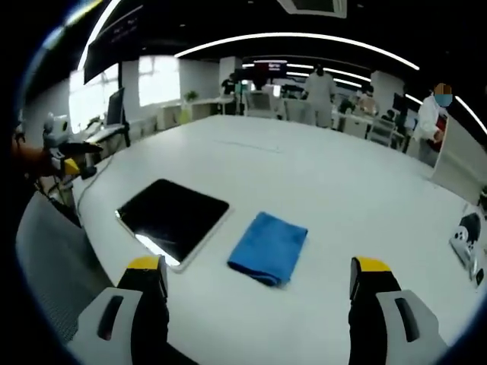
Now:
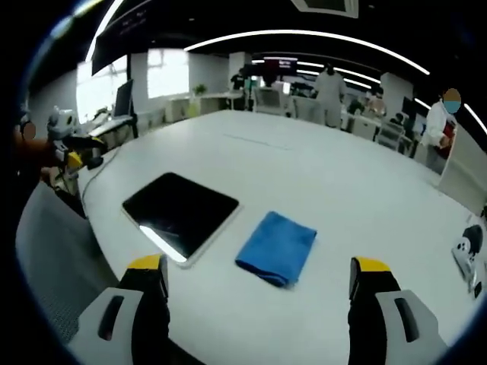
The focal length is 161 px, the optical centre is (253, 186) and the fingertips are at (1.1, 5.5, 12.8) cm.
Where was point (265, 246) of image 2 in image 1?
[256, 247]
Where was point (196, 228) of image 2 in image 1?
[189, 232]
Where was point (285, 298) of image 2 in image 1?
[279, 297]
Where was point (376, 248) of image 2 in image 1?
[370, 245]
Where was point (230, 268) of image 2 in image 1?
[222, 270]
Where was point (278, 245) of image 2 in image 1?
[269, 245]
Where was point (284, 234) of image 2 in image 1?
[275, 234]
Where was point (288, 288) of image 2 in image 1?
[280, 287]
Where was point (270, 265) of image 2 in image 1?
[262, 265]
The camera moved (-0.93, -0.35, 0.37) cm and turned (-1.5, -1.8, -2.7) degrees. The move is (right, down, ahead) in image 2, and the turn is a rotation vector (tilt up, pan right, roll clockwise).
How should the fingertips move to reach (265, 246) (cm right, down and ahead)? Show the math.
Same point in image 1: (256, 247)
Lens distortion: small
Without the rotation = (256, 247) rotated by (1.5, 1.8, 2.7) degrees = (258, 242)
Shift in x = 258 - 265 = -7 px, too small to triangulate
Depth ≈ 20.7 cm
Right of the camera ≈ 1.6 cm
Down from the camera ≈ 8.2 cm
Offset = (right, down, depth) - fingertips = (1.6, 8.2, 20.7) - (1.1, 5.5, 12.8) = (0.5, 2.7, 7.9) cm
Between the fingers? no
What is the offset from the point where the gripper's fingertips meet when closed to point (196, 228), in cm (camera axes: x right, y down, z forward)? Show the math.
Same point in image 1: (189, 232)
Lens distortion: small
Without the rotation = (189, 232) rotated by (1.5, 1.8, 2.7) degrees = (193, 224)
Shift in y = 224 - 228 = -4 px, too small to triangulate
Depth ≈ 24.0 cm
Right of the camera ≈ -9.0 cm
Down from the camera ≈ 6.7 cm
Offset = (right, down, depth) - fingertips = (-9.0, 6.7, 24.0) - (1.1, 5.5, 12.8) = (-10.1, 1.2, 11.2) cm
Between the fingers? no
